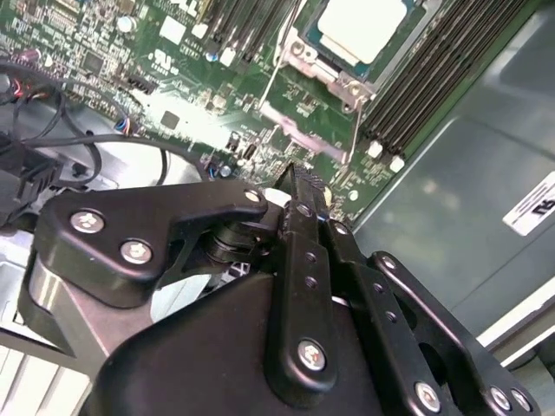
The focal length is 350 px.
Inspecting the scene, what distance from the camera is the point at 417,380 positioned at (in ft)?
0.23

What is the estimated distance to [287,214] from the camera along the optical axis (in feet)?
0.40

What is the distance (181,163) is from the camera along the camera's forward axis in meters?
0.27

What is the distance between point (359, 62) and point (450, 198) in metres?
0.10

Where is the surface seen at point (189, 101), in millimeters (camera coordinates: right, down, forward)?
(-60, -71, 236)

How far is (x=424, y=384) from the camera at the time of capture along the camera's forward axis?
0.07 m

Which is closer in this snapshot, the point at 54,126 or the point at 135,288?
the point at 135,288

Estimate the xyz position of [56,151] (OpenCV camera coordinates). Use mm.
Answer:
(-171, -42, 265)

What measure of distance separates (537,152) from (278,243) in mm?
146

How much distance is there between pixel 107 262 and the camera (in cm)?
6.6

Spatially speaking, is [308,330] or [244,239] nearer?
[308,330]

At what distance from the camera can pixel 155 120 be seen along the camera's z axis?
24.2 cm

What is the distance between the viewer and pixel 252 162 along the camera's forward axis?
258 mm

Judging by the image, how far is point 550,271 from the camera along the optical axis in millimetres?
129

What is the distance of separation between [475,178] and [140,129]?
220mm

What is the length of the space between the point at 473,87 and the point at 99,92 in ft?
0.84

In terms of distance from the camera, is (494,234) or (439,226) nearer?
(494,234)
